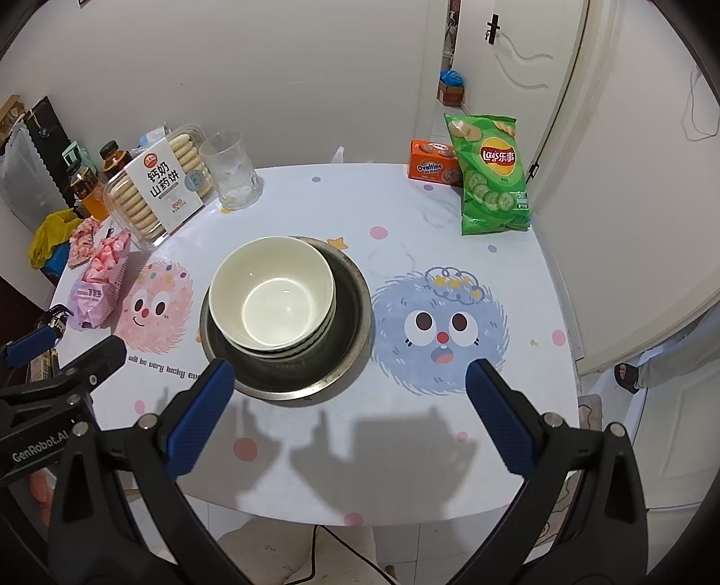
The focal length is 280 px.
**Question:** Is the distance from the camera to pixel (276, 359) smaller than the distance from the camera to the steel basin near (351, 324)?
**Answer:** Yes.

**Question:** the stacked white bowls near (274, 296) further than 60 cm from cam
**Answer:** No.

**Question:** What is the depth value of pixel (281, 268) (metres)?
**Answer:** About 0.287 m.

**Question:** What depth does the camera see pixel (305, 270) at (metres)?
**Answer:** About 0.278 m.

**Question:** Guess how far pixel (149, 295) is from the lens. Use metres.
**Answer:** About 0.353 m.

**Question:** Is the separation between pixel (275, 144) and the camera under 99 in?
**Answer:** Yes.

